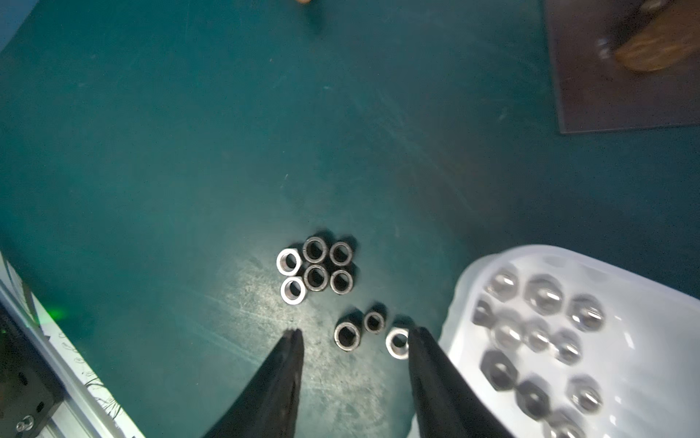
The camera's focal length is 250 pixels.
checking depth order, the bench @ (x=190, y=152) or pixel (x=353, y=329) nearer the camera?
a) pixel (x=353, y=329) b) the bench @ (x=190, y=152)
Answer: a
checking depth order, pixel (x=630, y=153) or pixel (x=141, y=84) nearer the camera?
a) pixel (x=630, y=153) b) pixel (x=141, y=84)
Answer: a
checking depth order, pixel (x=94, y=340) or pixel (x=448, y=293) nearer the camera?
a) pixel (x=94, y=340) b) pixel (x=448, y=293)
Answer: b
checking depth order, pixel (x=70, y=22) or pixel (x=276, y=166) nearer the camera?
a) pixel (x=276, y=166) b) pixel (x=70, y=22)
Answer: a
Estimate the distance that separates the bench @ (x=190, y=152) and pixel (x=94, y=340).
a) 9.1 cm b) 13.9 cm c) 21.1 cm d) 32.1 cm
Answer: c
